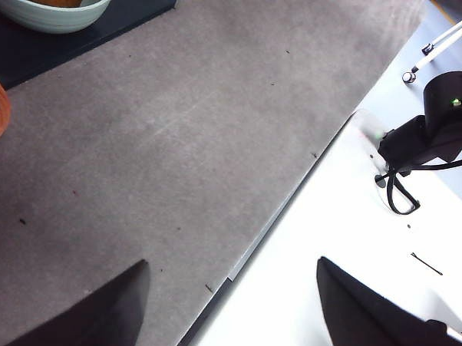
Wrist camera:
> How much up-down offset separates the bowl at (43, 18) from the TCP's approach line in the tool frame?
up: 98 millimetres
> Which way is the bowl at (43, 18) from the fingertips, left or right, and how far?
left: 158 millimetres
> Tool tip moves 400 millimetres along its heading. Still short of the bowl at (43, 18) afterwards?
no
